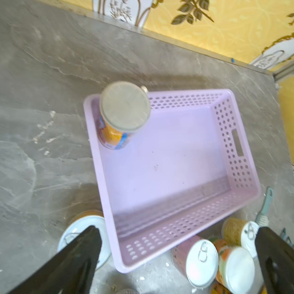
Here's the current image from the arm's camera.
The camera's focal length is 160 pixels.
The scene depth at the lavender basket at column 168, row 165 is 38.3 centimetres.
Of the two, point column 141, row 101 and point column 95, row 265, the farther is point column 141, row 101.
The estimated distance from point column 207, row 178 to the lavender basket at column 168, row 165 is 11.4 centimetres.
Out of point column 61, row 43 and point column 268, row 95, the one further from the camera is point column 268, row 95.
Point column 61, row 43 and point column 141, row 101 are 25.0 centimetres apart.
Between point column 95, row 265 and point column 72, row 175, the distance is 24.7 centimetres.
Relative to the camera, point column 207, row 178 sits at a depth of 40.9 centimetres.
The straight-line distance between point column 268, row 95 and point column 127, row 99 is 61.3 centimetres.
